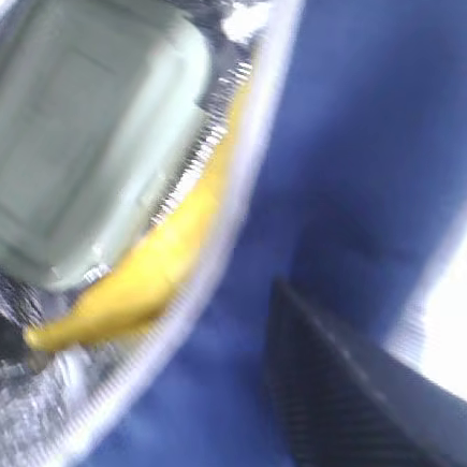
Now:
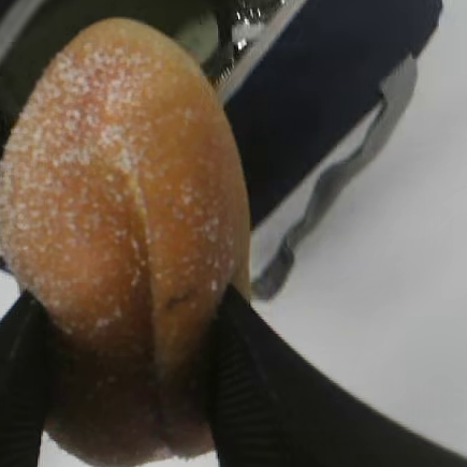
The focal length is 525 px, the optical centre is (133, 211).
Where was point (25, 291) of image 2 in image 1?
on the gripper
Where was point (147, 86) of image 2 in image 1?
moved
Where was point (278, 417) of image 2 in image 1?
on the gripper
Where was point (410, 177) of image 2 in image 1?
out of view
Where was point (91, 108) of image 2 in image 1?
moved
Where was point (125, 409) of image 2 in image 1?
out of view
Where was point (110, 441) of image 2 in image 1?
out of view
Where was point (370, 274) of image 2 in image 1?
out of view
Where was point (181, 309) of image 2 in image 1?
moved
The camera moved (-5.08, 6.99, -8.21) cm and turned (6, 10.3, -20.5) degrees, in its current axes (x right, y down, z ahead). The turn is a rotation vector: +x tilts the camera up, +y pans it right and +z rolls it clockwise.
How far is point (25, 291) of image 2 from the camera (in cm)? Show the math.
Same point in image 1: it moves with the camera, so can't triangulate
Depth ≈ 11.1 cm
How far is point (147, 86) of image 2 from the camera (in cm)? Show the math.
Same point in image 1: it moved, so can't triangulate
Depth ≈ 9.3 cm
